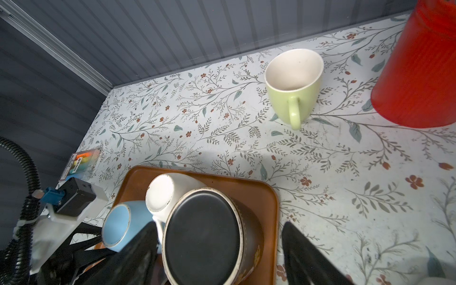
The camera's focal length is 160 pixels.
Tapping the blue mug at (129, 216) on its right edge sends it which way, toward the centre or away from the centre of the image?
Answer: away from the centre
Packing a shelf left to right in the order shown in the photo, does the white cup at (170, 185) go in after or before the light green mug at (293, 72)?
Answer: before
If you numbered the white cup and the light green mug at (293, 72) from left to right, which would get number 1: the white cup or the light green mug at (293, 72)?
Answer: the white cup
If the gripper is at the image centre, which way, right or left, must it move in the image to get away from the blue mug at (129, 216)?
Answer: right
